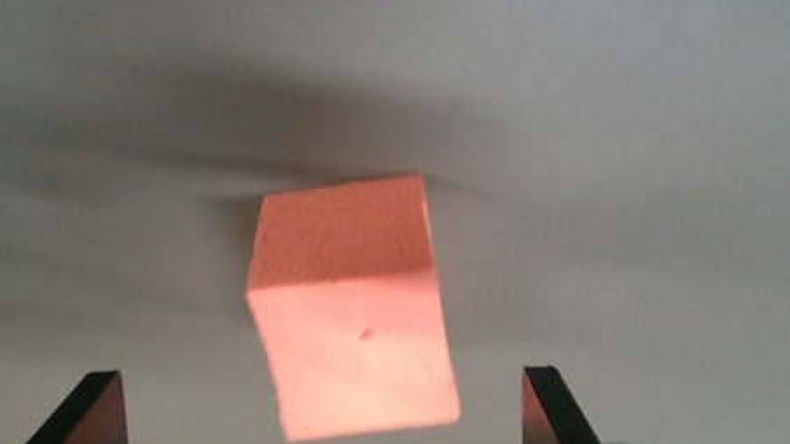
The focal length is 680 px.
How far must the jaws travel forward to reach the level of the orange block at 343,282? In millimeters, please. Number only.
41
